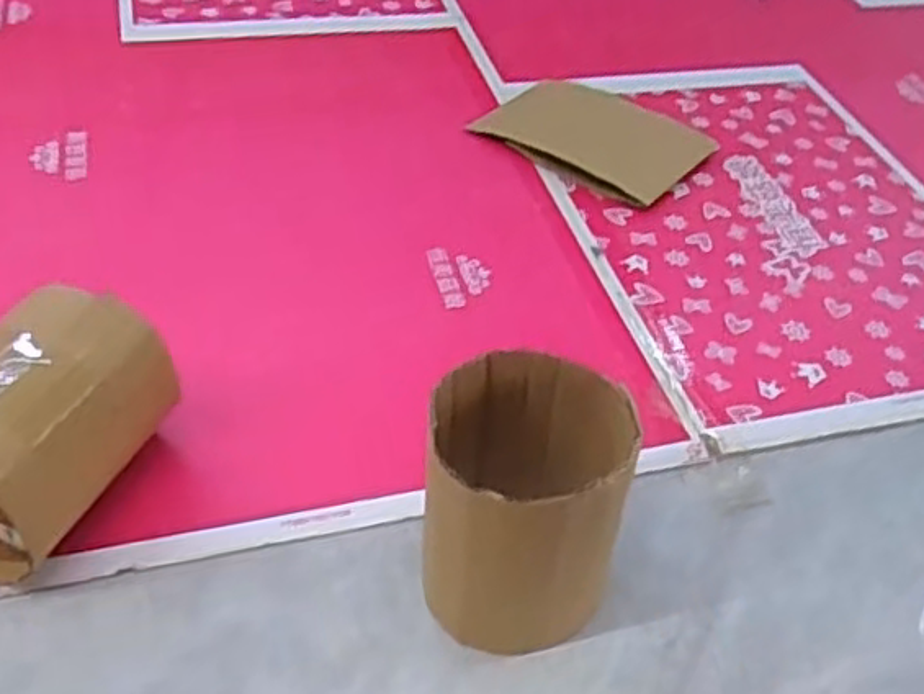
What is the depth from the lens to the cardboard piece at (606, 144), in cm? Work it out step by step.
Opposite edges: (466, 128), (716, 149)
True size across the line of sight ≈ 18.9 cm
Size in the image = √((716 - 466)² + (149 - 128)²) = 251 px
Focal length ≈ 980 px
Depth = focal length × true size / size in the image = 980 × 18.9 / 251 = 73.8 cm
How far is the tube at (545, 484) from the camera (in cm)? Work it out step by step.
Opposite edges: (529, 350), (529, 653)
True size across the line of sight ≈ 13.2 cm
Size in the image = 653 - 350 = 303 px
Depth = focal length × true size / size in the image = 980 × 13.2 / 303 = 42.7 cm
